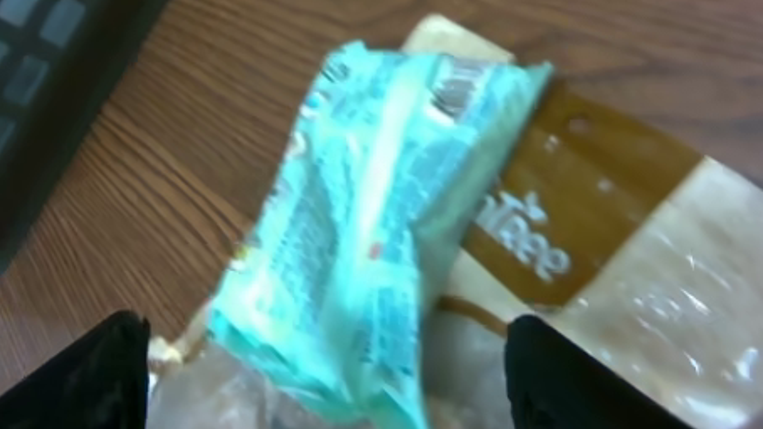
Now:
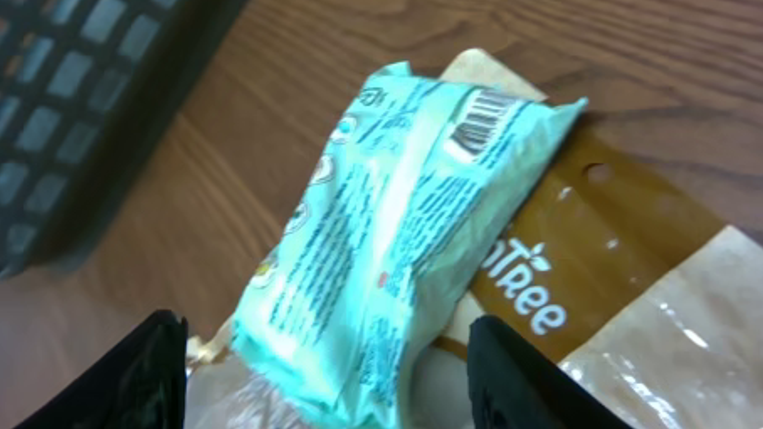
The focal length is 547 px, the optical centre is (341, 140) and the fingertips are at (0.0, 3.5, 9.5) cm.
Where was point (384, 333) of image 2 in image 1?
[389, 302]
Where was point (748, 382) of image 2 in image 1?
[747, 294]
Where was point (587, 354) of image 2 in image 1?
[596, 290]
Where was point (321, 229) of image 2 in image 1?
[304, 205]
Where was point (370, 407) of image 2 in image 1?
[379, 385]
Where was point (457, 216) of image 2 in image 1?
[450, 175]
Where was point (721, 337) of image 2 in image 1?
[717, 257]
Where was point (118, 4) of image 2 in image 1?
out of view
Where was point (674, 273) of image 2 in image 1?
[665, 205]
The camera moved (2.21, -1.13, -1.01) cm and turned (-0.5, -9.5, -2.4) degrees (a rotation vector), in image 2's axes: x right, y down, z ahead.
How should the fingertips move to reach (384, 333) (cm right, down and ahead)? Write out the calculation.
Match in image 1: (389, 302)
Lens distortion: small
Corrected for the turn = (389, 302) rotated by (0.5, 9.5, 2.4) degrees = (475, 305)
Parallax in x = 475 - 384 = 91 px
Pixels from centre = 475 - 341 = 134 px
Depth = (focal length * move right - pixels from centre * move ahead) / parallax = (547 * 2.21 - 134 * (-1.01)) / 91 = (1208.87 - (-135.34)) / 91 = 1344.21 / 91 = 14.8 cm
Right of the camera = (x - centre x) * depth / focal length = (384 - 341) * 14.8 / 547 = 1.2 cm
Down from the camera = (y - centre y) * depth / focal length = (333 - 140) * 14.8 / 547 = 5.2 cm
Offset = (right, down, depth) - fingertips = (1.2, 5.2, 14.8) - (0.0, 3.5, 9.5) = (1.2, 1.7, 5.3) cm
Between the fingers? no
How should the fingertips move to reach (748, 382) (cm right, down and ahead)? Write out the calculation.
Match in image 1: (747, 294)
Lens distortion: small
Corrected for the turn = (747, 294) rotated by (0.5, 9.5, 2.4) degrees = (899, 334)
Parallax in x = 899 - 748 = 151 px
Pixels from centre = 899 - 341 = 558 px
Depth = (focal length * move right - pixels from centre * move ahead) / parallax = (547 * 2.21 - 558 * (-1.01)) / 151 = (1208.87 - (-563.58)) / 151 = 1772.45 / 151 = 11.7 cm
Right of the camera ~ 8.8 cm
Down from the camera ~ 5.3 cm
Offset = (right, down, depth) - fingertips = (8.8, 5.3, 11.7) - (0.0, 3.5, 9.5) = (8.8, 1.8, 2.2) cm
Between the fingers? no
